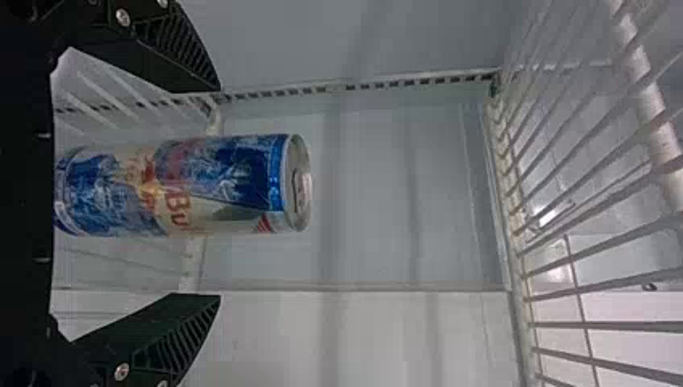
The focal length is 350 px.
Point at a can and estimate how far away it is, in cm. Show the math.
Location: (215, 184)
Opposite edges: (181, 140), (183, 234)
Size in pixels = sqrt((183 - 181)^2 + (234 - 140)^2) = 94 px
Real size ≈ 4.8 cm
Distance = focal length * real size / size in pixels = 350 * 4.8 / 94 = 17.9 cm
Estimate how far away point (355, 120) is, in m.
0.366
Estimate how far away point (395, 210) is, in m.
0.331
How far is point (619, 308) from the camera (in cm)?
26.5
